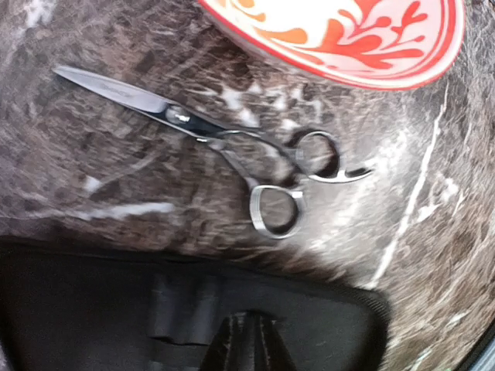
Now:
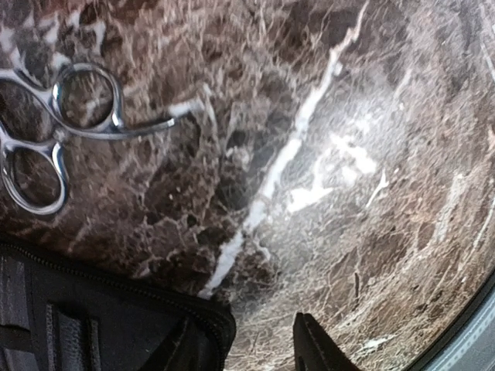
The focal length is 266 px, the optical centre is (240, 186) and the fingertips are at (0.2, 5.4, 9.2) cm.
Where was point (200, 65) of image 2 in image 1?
[377, 135]
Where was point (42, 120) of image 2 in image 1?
[276, 169]
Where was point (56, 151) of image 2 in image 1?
[297, 192]
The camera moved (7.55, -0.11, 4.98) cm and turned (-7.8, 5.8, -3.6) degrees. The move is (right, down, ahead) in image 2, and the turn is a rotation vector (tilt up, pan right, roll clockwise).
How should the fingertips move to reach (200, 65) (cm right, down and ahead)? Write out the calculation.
Same point in image 1: (377, 135)
Lens distortion: too large to triangulate
Depth ≈ 8.0 cm
Right of the camera ≈ -1.3 cm
Down from the camera ≈ -4.0 cm
Offset = (right, down, depth) - fingertips = (-1.3, -4.0, 8.0) - (0.2, 5.4, 9.2) = (-1.5, -9.4, -1.2) cm
Between the fingers? no
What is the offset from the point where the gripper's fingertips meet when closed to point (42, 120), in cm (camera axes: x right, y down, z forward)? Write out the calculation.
Same point in image 1: (276, 169)
Lens distortion: too large to triangulate
Depth ≈ 7.3 cm
Right of the camera ≈ -7.0 cm
Down from the camera ≈ -2.3 cm
Offset = (right, down, depth) - fingertips = (-7.0, -2.3, 7.3) - (0.2, 5.4, 9.2) = (-7.2, -7.7, -1.9) cm
Between the fingers? no
